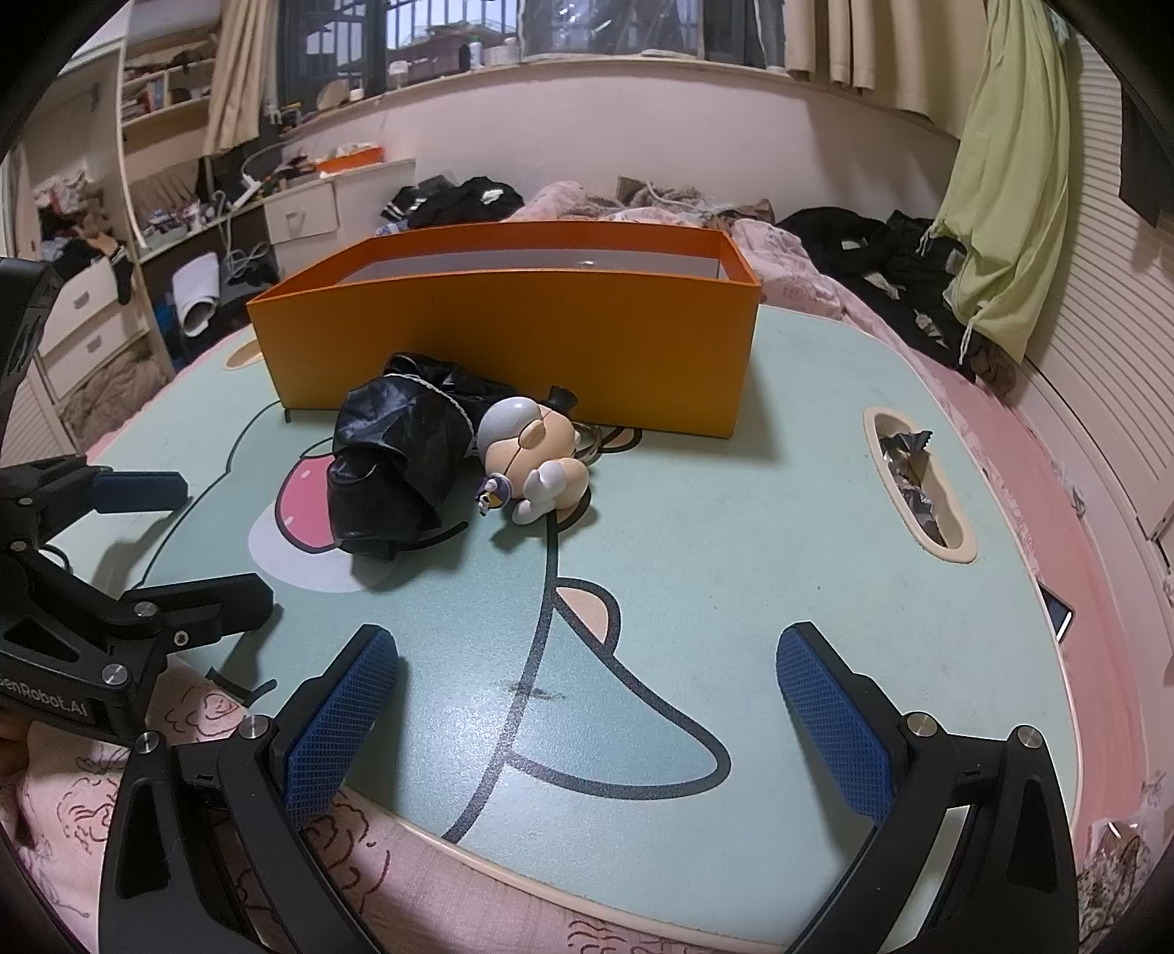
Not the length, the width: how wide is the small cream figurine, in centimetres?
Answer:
~3.4 cm
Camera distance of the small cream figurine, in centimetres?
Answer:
~15.9 cm
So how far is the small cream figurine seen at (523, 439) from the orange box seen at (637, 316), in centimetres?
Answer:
~6.6 cm
